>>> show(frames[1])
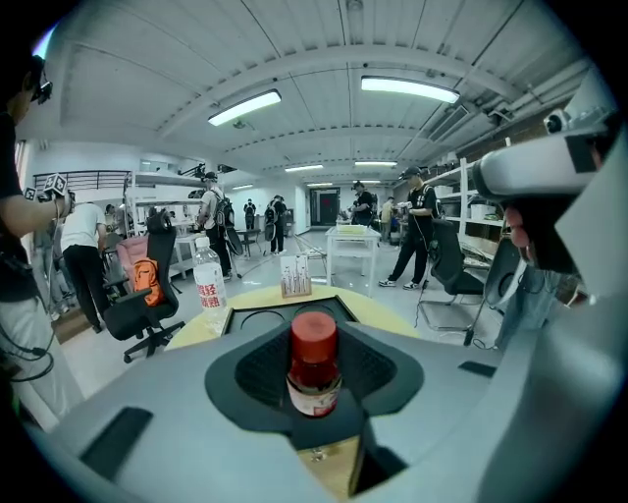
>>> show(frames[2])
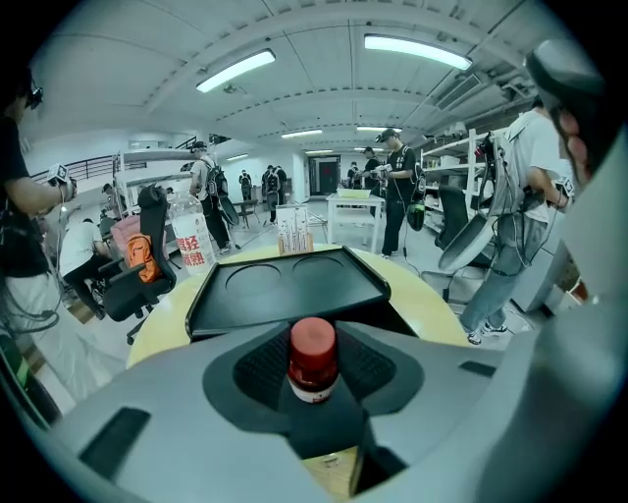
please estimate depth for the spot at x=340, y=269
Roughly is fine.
Approximately 0.2 meters
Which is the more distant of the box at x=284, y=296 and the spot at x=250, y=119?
The spot at x=250, y=119
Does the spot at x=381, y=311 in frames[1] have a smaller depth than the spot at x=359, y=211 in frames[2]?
Yes
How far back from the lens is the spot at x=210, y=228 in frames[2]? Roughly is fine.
Approximately 1.9 meters
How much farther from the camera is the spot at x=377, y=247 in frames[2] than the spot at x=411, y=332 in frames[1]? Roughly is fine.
2.0 meters
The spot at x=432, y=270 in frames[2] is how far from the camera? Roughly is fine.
Approximately 1.6 meters
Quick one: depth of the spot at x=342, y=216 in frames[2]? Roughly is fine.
Approximately 1.7 meters
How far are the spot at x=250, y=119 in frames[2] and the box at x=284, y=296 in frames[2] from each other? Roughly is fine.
Approximately 4.7 meters
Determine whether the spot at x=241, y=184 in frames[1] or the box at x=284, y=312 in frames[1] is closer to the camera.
The box at x=284, y=312 in frames[1]
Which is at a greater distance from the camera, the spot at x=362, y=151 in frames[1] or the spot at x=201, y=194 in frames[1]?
The spot at x=362, y=151 in frames[1]
